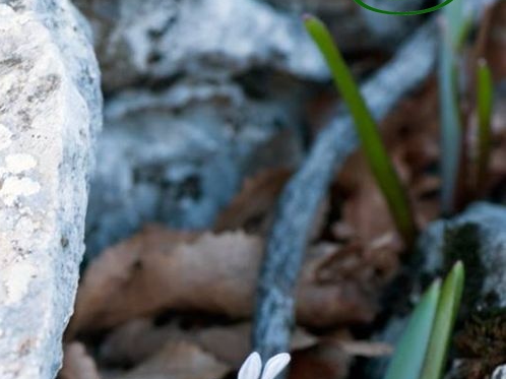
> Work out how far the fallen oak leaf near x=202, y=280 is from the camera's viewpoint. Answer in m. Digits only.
0.500
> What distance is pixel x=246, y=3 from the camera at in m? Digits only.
0.512
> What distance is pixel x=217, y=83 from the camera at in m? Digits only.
0.529
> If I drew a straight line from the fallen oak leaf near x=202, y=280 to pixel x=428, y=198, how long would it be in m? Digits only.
0.108
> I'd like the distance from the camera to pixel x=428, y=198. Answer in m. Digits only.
0.561
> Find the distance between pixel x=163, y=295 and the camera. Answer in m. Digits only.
0.503
